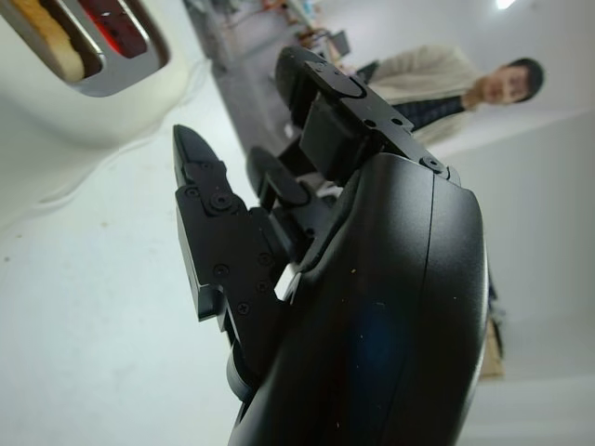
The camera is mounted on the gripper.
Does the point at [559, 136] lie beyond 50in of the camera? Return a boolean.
true
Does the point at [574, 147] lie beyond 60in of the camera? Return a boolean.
true
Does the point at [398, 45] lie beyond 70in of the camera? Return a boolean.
true
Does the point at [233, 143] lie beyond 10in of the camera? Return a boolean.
true
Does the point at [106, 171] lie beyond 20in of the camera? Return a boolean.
false
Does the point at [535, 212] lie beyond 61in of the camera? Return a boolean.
true
